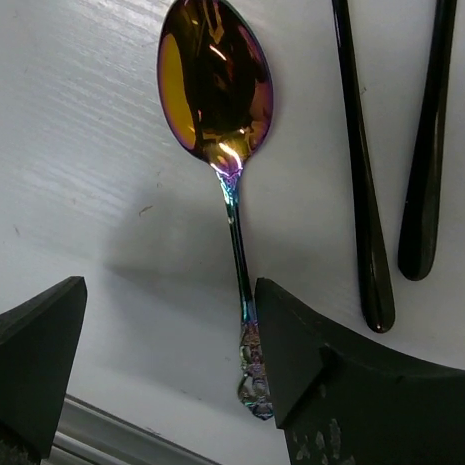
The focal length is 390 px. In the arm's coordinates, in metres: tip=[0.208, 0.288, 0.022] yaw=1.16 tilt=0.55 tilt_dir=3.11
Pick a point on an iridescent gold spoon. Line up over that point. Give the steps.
Iridescent gold spoon: pixel (215, 80)
Going straight down, the gripper lands at: (174, 276)
Gap right in the picture: about 0.017 m
Gap up in the picture: about 0.073 m
Picture right, in the arm's axes = (cos(yaw), sin(yaw)) = (cos(1.16), sin(1.16)) = (0.399, 0.917)
Picture up, in the arm's axes = (-sin(yaw), cos(yaw)) = (-0.917, 0.399)
Move = gap right * picture right + gap up * picture up = 0.017 * (0.399, 0.917) + 0.073 * (-0.917, 0.399) = (-0.060, 0.045) m
Goal = tip + move = (0.208, 0.288) + (-0.060, 0.045) = (0.148, 0.333) m
Length of the move = sqrt((-0.060)^2 + 0.045^2) = 0.075 m
Lined up to begin with (within 0.02 m)? 0.075 >= 0.02, so no
